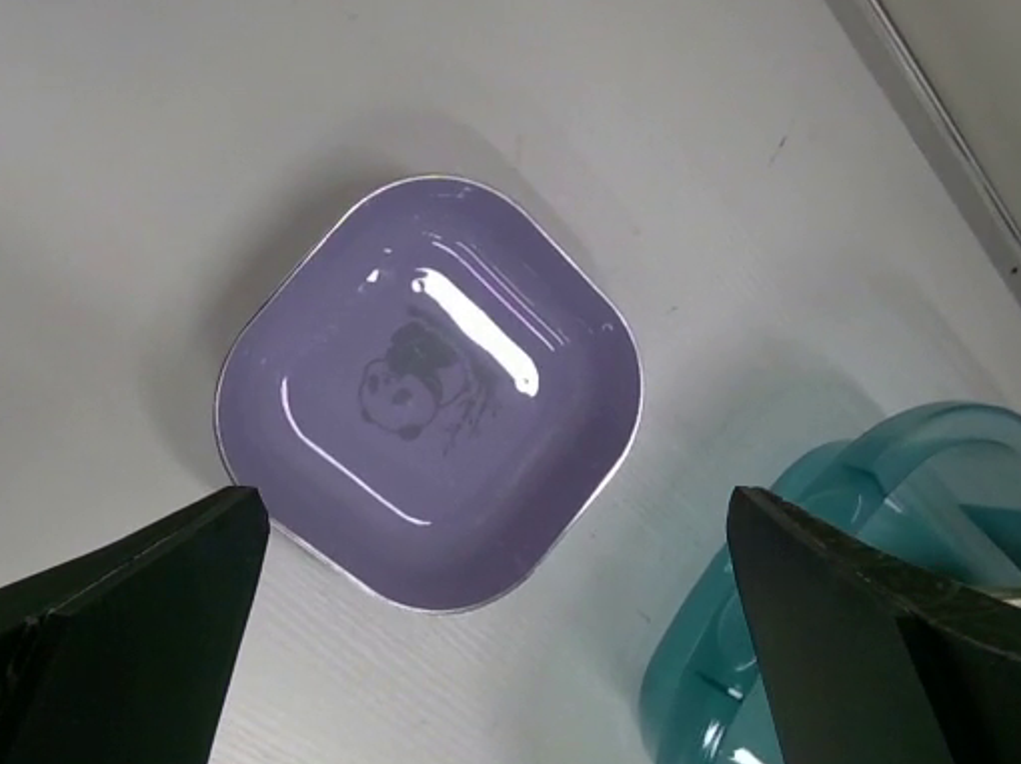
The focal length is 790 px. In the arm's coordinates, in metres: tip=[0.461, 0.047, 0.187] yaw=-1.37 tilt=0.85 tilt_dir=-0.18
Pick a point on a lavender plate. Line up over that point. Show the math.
Lavender plate: at (431, 395)
Spot straight below the gripper: (342, 412)
Error right in the picture ≈ 0.036 m
Error up in the picture ≈ 0.006 m
Picture right, in the arm's axes = (cos(yaw), sin(yaw)) = (cos(-1.37), sin(-1.37)) = (0.199, -0.980)
Picture up, in the arm's axes = (-sin(yaw), cos(yaw)) = (0.980, 0.199)
Move = error right × picture right + error up × picture up = 0.036 × (0.199, -0.980) + 0.006 × (0.980, 0.199) = (0.013, -0.034) m
Target = tip + move = (0.461, 0.047) + (0.013, -0.034) = (0.474, 0.013) m
Distance to move = √(0.013² + (-0.034)²) = 0.036 m
Lined up before the move (within 0.02 m)? 0.036 ≥ 0.02, so no
